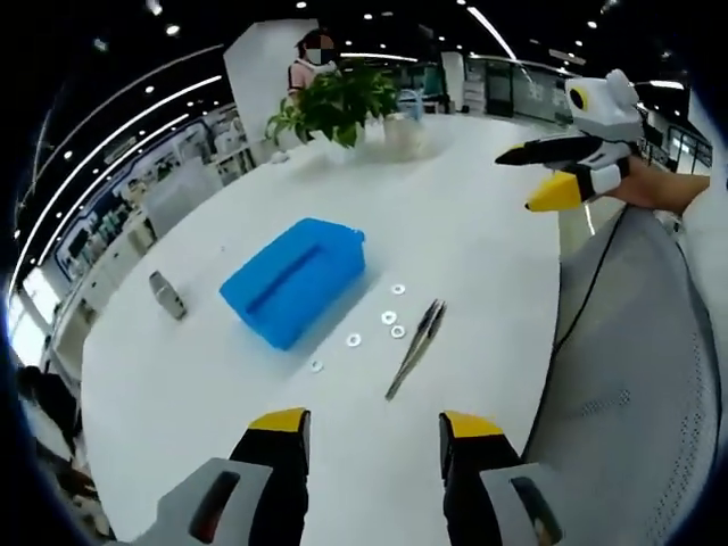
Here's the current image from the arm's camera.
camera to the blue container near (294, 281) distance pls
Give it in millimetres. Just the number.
323
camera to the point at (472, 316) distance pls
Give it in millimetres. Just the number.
247
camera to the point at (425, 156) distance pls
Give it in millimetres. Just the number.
608
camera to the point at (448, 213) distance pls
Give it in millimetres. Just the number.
384
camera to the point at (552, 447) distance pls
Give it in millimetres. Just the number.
145
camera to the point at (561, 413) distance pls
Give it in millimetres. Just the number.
165
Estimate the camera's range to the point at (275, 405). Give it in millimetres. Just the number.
212
